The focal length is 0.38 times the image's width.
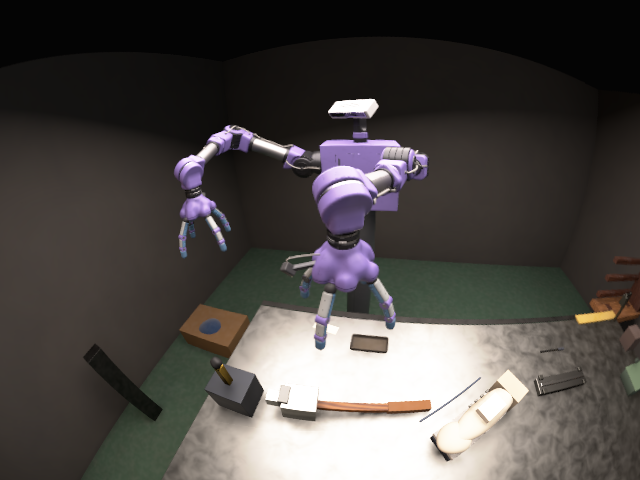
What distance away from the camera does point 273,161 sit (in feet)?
8.012

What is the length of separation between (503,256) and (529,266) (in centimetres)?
48.1

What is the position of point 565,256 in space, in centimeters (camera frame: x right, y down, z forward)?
(316.3, 21.3, 199.5)

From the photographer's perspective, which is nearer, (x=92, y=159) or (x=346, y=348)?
(x=346, y=348)

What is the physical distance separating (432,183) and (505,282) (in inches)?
53.63

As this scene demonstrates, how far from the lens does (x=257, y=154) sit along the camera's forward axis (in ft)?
8.009

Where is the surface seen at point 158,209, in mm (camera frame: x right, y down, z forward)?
(-1243, -235, 1584)

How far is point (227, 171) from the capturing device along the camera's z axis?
2437 mm

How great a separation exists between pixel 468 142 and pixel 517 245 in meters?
1.360

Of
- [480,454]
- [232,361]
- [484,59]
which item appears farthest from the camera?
[484,59]

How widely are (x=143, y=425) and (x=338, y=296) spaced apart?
6.519 feet

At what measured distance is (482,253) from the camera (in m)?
2.348

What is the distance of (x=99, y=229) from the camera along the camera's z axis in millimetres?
1082

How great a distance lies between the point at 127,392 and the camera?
92.7cm

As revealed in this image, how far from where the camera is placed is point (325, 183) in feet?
1.207

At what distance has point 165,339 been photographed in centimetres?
164.5

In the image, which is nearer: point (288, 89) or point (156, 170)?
point (156, 170)

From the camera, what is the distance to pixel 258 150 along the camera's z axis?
3.438 feet

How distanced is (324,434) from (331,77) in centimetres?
245.0

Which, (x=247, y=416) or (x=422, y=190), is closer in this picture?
(x=247, y=416)

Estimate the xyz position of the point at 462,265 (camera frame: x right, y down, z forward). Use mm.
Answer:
(1616, 289, 2432)

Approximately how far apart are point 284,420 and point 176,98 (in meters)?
2.246

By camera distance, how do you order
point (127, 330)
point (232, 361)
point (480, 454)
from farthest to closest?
1. point (127, 330)
2. point (232, 361)
3. point (480, 454)
